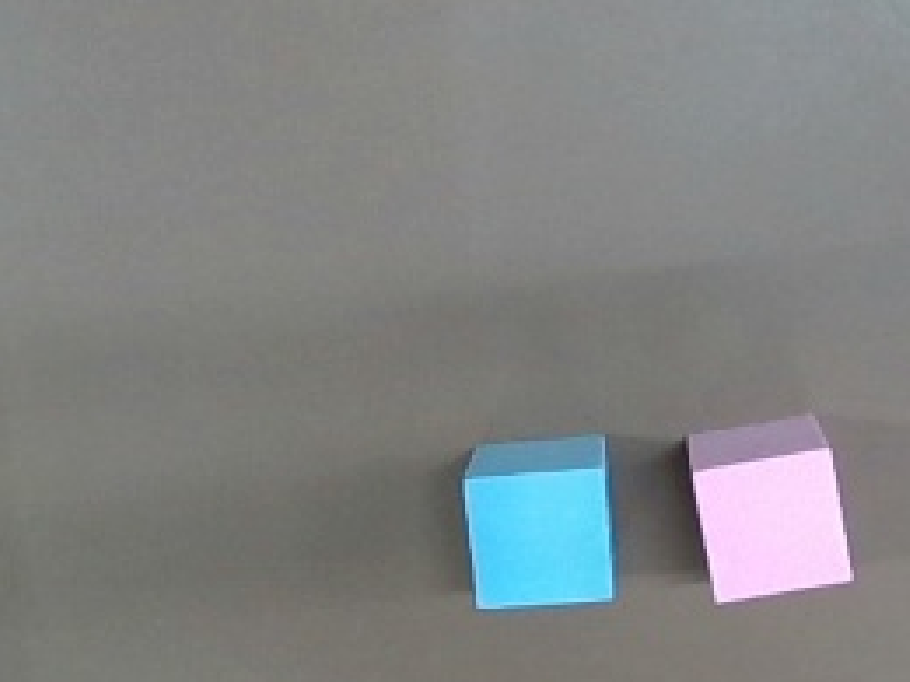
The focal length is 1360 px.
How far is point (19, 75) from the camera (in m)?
0.631
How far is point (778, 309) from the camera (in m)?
0.630
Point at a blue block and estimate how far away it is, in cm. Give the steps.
Location: (544, 547)
Edge pixels: (535, 443), (544, 604)
Apparent span = sqrt((544 - 535)**2 + (604 - 443)**2) = 161 px
Real span ~ 7.1 cm
Depth = focal length * real span / apparent span = 1360 * 7.1 / 161 = 60.0 cm
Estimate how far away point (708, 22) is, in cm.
61.5
